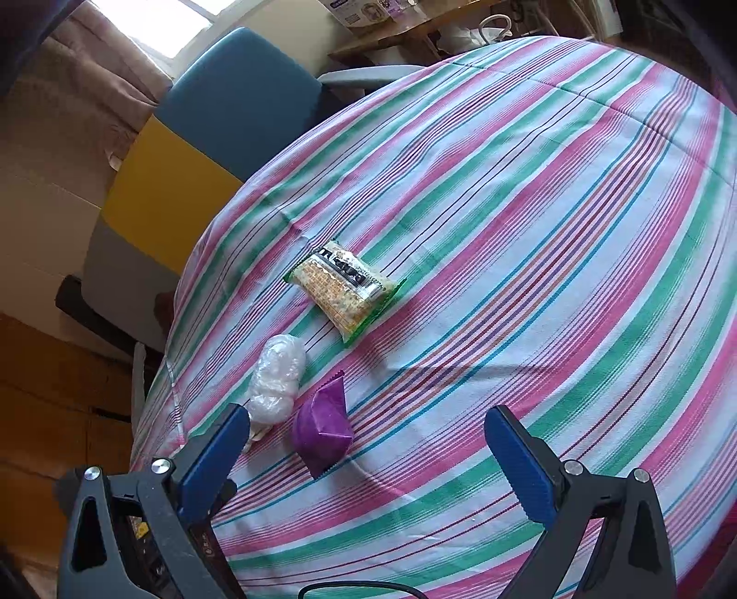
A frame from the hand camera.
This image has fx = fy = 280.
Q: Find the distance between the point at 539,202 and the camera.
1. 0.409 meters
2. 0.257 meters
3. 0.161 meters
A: 3.
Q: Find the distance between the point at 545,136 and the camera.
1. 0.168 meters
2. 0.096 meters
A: 1.
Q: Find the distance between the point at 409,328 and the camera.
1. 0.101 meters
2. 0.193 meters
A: 2.
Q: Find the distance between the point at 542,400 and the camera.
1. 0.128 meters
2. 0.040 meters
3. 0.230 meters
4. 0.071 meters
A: 1.
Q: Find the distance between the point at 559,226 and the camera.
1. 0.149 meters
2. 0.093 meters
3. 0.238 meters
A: 1.
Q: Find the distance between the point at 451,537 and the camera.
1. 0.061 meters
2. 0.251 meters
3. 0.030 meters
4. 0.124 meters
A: 4.
